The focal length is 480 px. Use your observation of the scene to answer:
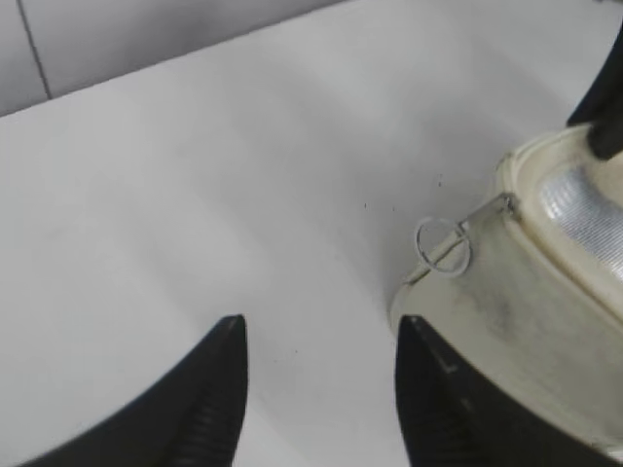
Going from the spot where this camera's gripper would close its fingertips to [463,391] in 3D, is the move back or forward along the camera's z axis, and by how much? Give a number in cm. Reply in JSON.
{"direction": "back", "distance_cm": 3.7}

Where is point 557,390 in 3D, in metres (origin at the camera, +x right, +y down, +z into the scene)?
(0.101, 0.071, 0.198)

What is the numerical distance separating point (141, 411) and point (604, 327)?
0.16 m

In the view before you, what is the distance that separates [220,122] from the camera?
377 mm

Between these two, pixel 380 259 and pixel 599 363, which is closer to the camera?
pixel 599 363

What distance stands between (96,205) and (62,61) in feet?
0.44

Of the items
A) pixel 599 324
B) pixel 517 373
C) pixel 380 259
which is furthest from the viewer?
pixel 380 259

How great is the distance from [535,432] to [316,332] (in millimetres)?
228

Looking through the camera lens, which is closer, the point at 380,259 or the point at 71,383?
the point at 71,383

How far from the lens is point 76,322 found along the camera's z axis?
0.904 feet

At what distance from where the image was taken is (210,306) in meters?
0.29

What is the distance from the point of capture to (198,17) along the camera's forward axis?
1.434 feet

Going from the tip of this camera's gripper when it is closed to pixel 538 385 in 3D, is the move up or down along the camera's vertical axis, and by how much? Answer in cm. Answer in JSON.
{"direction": "down", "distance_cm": 3.6}

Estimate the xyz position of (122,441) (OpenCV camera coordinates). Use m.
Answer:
(-0.026, 0.031, 0.068)

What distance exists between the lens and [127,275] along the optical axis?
0.30 meters

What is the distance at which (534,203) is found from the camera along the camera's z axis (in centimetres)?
19.1

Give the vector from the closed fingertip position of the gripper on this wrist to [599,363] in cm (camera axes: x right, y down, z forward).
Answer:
(10.1, 1.7, 5.5)

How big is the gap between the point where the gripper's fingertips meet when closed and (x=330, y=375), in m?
0.17

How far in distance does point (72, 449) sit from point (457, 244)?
0.18 meters

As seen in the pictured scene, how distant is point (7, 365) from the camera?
25.8cm

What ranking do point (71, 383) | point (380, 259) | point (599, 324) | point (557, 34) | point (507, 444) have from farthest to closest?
1. point (557, 34)
2. point (380, 259)
3. point (71, 383)
4. point (599, 324)
5. point (507, 444)

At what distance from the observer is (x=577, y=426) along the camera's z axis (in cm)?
20.2

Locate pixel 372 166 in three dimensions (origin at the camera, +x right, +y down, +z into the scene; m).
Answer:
(0.048, -0.040, 0.375)

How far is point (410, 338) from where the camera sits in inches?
4.08

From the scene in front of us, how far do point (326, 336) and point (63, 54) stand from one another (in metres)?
0.29

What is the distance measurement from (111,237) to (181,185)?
0.06 metres

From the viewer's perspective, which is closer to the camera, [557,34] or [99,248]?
[99,248]
